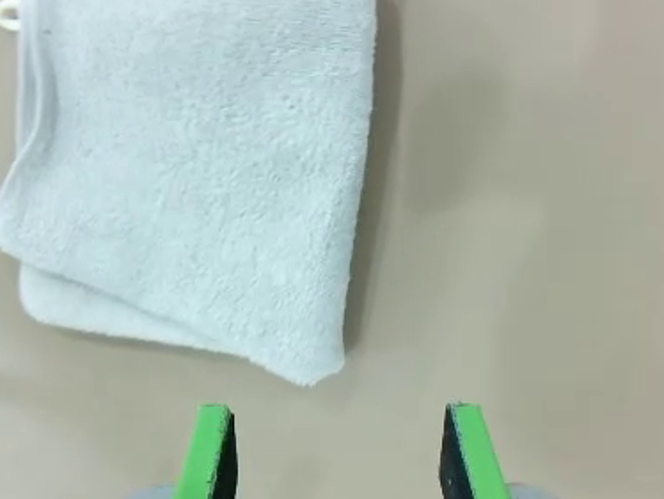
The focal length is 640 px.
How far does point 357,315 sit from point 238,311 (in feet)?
0.160

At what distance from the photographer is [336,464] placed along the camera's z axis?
0.905 ft

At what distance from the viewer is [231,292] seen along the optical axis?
0.834ft

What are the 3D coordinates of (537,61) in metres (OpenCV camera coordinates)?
(0.077, -0.071, 0.226)

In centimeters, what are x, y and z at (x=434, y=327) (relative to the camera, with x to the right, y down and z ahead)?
(4.1, 3.1, 25.3)

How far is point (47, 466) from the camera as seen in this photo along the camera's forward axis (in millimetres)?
338

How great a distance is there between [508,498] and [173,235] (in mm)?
190

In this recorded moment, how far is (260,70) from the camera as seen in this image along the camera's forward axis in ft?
0.753

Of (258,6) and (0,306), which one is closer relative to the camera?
(258,6)

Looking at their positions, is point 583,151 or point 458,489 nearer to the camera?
point 458,489

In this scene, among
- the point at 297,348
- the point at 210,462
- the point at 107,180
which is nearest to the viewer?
the point at 210,462

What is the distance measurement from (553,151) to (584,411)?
0.103 m

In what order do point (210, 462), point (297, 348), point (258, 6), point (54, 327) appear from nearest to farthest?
point (210, 462)
point (258, 6)
point (297, 348)
point (54, 327)

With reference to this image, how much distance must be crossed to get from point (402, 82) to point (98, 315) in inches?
6.99

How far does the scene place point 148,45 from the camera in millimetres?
240

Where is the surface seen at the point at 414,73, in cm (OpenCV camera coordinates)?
(3.2, -6.8, 24.1)

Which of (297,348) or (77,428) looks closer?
(297,348)

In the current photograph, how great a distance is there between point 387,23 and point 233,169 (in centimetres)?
8.3

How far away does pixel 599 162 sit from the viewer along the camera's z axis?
0.733ft

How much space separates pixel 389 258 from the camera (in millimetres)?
255

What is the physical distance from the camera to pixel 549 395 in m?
0.241

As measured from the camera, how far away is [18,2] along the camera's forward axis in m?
0.295

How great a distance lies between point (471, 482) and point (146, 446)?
0.783ft
